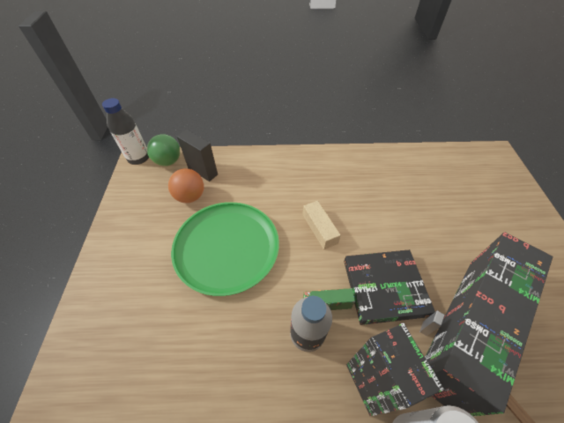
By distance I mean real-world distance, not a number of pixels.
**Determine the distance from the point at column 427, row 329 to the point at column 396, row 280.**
About 0.081 m

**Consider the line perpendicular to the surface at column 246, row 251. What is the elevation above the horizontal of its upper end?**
About 90°

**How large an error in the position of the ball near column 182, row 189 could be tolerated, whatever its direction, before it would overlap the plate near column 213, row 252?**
About 0.024 m

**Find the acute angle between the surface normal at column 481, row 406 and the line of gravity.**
About 90°

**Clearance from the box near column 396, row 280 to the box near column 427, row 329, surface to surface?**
About 0.005 m

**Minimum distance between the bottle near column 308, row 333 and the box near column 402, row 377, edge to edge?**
About 0.041 m

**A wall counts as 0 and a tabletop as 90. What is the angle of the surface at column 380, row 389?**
About 0°

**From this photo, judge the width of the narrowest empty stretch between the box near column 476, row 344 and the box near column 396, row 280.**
About 0.016 m

